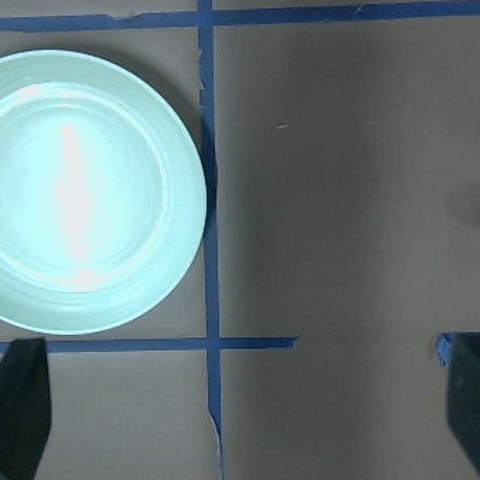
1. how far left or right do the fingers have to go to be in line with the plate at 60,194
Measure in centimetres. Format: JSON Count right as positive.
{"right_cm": -11.6}
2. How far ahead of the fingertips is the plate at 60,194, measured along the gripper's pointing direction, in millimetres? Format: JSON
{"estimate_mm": 306}
